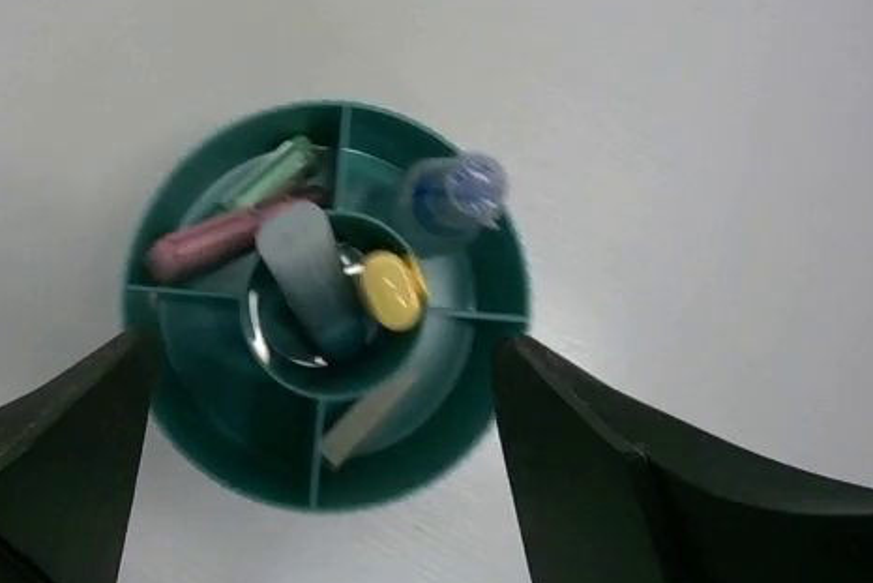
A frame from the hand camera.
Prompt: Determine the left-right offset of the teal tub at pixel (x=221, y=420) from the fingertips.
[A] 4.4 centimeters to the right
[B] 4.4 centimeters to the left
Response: [B] 4.4 centimeters to the left

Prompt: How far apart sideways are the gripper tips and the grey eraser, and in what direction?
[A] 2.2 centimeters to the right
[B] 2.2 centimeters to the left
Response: [A] 2.2 centimeters to the right

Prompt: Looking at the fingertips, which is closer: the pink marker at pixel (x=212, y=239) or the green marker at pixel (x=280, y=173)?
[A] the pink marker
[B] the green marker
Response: [A] the pink marker

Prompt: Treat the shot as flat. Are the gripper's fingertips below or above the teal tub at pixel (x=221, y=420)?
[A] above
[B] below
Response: [A] above

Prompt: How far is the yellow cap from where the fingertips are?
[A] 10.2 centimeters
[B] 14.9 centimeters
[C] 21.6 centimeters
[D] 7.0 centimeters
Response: [D] 7.0 centimeters

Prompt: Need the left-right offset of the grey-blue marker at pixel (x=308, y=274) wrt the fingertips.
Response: 0.6 centimeters to the left

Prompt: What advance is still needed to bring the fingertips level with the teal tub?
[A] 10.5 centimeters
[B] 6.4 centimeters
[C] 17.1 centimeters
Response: [B] 6.4 centimeters

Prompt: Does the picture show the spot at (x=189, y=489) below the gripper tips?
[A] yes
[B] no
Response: [A] yes

